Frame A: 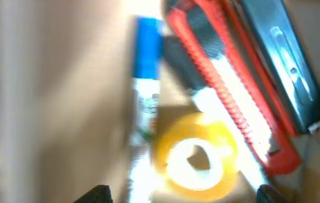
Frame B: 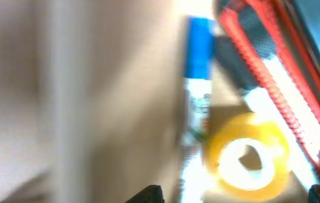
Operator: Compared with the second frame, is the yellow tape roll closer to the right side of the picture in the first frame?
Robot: no
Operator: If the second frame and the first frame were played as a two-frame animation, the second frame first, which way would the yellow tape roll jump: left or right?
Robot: left
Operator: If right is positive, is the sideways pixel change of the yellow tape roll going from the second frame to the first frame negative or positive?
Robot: negative
